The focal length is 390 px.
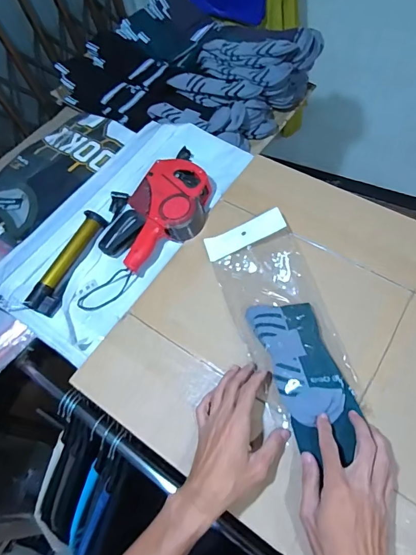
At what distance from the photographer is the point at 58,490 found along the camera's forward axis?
0.806 meters

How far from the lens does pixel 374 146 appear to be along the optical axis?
1641mm

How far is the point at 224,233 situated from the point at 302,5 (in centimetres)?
120.4

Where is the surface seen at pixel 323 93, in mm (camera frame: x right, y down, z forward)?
(492, -788, 1594)

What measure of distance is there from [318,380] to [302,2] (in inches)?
56.20

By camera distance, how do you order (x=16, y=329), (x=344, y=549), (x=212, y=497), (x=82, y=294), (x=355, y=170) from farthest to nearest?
1. (x=355, y=170)
2. (x=16, y=329)
3. (x=82, y=294)
4. (x=212, y=497)
5. (x=344, y=549)

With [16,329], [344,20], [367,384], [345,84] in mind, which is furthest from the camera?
[345,84]

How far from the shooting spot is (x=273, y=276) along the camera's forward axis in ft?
1.999

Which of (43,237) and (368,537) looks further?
(43,237)

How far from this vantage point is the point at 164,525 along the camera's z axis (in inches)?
17.22

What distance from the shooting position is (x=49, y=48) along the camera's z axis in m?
1.725

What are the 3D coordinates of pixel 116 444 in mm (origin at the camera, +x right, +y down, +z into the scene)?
(-149, 276, 695)

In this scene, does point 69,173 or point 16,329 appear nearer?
point 16,329

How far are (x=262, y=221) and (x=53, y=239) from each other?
1.228ft

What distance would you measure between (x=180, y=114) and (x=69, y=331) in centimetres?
53.9

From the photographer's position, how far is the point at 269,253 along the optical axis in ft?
2.033

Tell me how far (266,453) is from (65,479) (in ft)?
1.633

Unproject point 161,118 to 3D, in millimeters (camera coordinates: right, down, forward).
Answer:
(-105, -361, 880)

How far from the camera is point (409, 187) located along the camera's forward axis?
5.493 ft

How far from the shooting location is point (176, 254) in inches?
26.42

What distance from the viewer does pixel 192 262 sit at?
0.650 m

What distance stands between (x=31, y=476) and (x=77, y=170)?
2.632ft

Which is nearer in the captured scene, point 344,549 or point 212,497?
point 344,549
